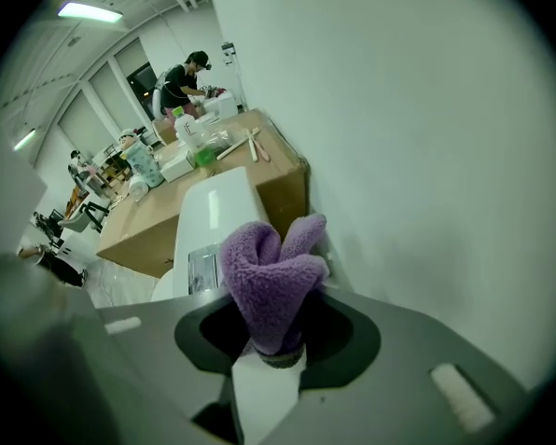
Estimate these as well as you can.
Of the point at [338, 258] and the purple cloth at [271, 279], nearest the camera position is the purple cloth at [271, 279].
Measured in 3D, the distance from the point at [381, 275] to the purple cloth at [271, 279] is 18.2cm.
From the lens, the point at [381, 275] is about 16.6cm away.
